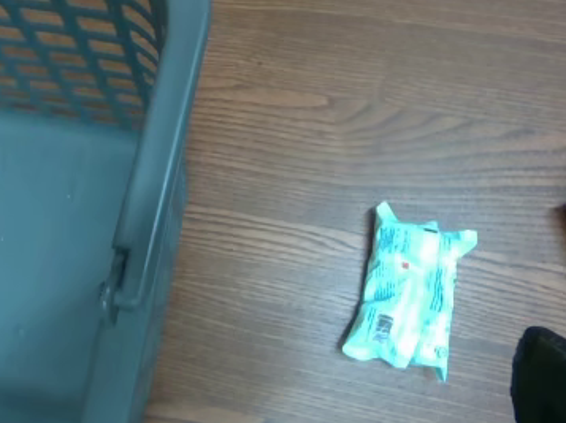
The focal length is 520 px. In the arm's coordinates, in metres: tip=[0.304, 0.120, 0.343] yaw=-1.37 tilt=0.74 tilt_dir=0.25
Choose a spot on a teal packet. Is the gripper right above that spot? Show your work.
Teal packet: pixel (400, 331)
Where the gripper would land: (250, 328)
Offset right in the picture ~ 0.117 m
Offset up in the picture ~ -0.001 m
Picture right, in the arm's axes = (cos(yaw), sin(yaw)) = (cos(-1.37), sin(-1.37)) = (0.199, -0.980)
Picture up, in the arm's axes = (-sin(yaw), cos(yaw)) = (0.980, 0.199)
Move = offset right * picture right + offset up * picture up = 0.117 * (0.199, -0.980) + (-0.001) * (0.980, 0.199) = (0.022, -0.115) m
Goal = tip + move = (0.304, 0.120) + (0.022, -0.115) = (0.326, 0.005) m
Length of the move = sqrt(0.022**2 + (-0.115)**2) = 0.117 m
Lined up (within 0.02 m)? 0.117 >= 0.02, so no
